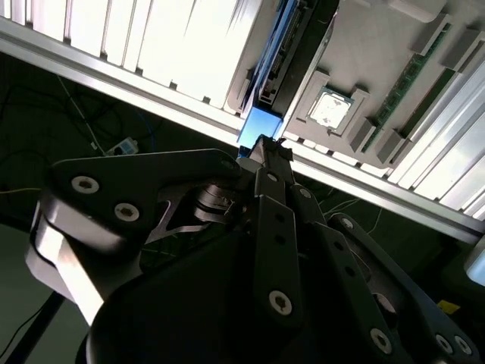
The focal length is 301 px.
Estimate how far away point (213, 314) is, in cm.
6.4
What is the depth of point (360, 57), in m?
0.30
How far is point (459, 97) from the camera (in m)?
0.31
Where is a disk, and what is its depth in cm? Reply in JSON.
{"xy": [263, 125], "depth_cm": 18.2}
